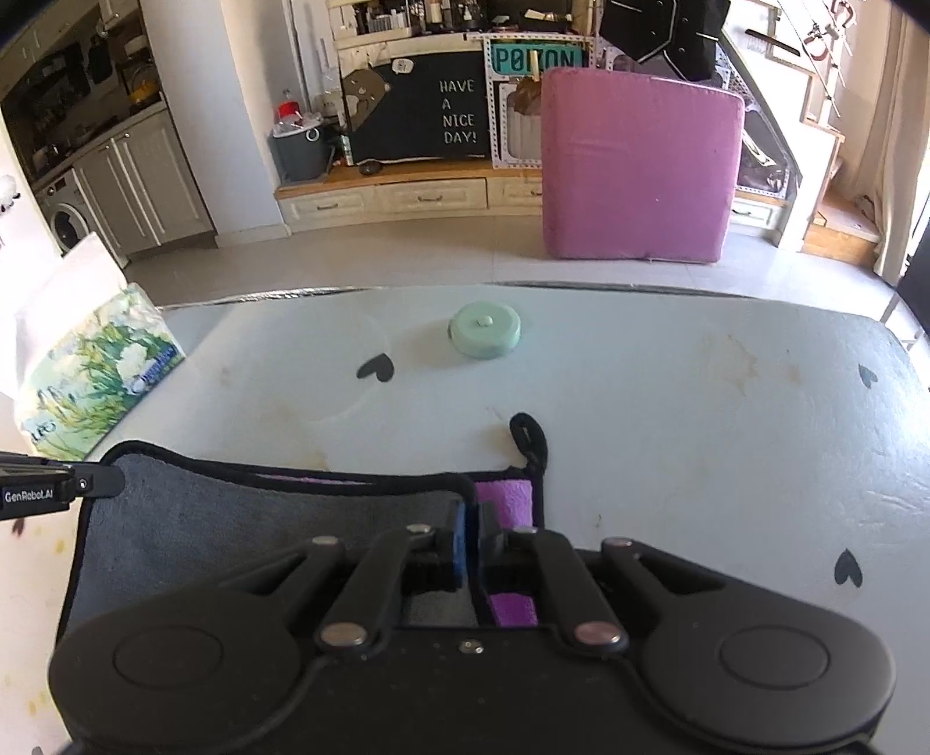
In terms of actual size, which is smaller: the small round lid at x=482, y=329 or the pink cushion at x=640, y=155? Answer: small round lid
Picture the camera frozen in place: which way must the tissue box at x=121, y=352 move to reach the horizontal centre of the image? Answer: right
Against the pink cushion at x=640, y=155, is the tissue box at x=121, y=352 nearer to or farther from the camera? Reply closer or farther. Answer: closer
Measured from the camera, is the pink cushion at x=640, y=155 closer or farther than the small round lid at x=482, y=329? Answer: farther
Considering only the vertical axis of the image, is the pink cushion at x=640, y=155 down or up from the small round lid at x=482, y=329? Answer: up
